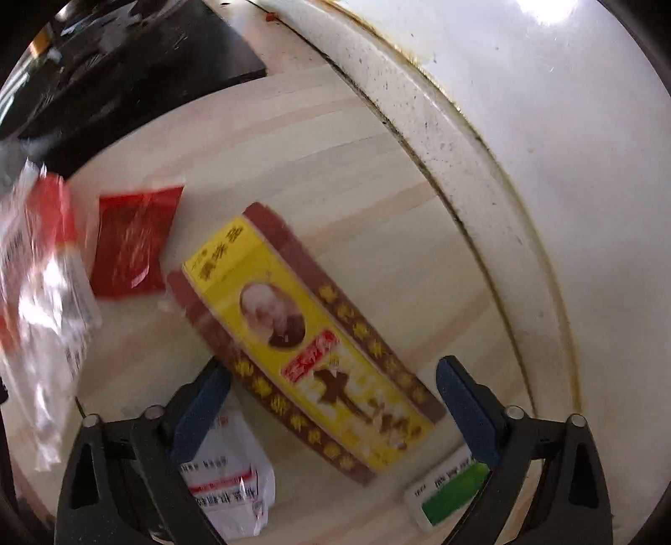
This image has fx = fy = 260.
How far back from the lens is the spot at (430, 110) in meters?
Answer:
0.12 m
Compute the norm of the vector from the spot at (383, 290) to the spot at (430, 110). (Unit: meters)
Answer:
0.11 m
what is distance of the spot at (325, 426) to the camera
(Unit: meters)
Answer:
0.11 m
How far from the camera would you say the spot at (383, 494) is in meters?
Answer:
0.13 m
